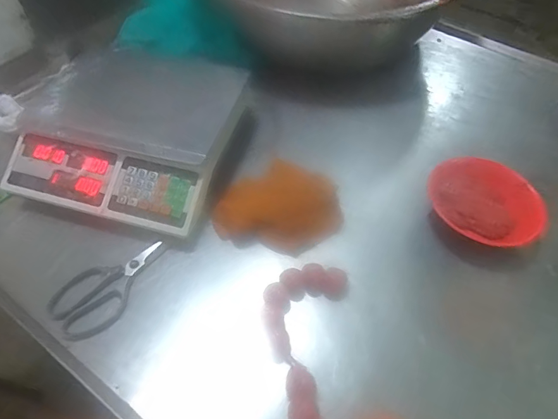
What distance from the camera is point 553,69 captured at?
0.925m

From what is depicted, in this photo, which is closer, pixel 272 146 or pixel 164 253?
pixel 164 253

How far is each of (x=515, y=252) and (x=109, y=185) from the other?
0.619m

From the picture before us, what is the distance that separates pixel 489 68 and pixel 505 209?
0.462m

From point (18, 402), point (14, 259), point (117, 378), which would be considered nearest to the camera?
point (117, 378)

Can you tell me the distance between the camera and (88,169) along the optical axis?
626 mm

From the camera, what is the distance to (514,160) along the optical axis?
75.3cm

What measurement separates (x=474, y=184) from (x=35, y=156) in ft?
2.270

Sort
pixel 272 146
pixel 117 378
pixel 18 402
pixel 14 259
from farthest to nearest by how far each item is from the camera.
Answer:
1. pixel 18 402
2. pixel 272 146
3. pixel 14 259
4. pixel 117 378

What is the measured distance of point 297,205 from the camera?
2.073 ft

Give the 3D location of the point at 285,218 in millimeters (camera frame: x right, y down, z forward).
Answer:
(10, 13, 626)

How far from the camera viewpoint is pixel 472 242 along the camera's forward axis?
0.626 m

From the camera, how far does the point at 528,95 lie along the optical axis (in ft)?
2.821

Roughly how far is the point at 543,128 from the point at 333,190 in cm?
47.3

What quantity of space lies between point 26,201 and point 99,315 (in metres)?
0.244

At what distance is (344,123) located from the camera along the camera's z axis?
2.655 ft

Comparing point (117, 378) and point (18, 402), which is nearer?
point (117, 378)

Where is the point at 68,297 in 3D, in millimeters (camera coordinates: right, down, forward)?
(-294, 123, 563)

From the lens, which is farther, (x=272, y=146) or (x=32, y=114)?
(x=272, y=146)

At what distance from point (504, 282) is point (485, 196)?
134 millimetres

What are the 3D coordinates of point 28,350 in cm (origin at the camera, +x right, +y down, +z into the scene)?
(-75.5, 42.6, 121.9)

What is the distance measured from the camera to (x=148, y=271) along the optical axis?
23.17 inches

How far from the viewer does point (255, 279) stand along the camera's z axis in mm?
592
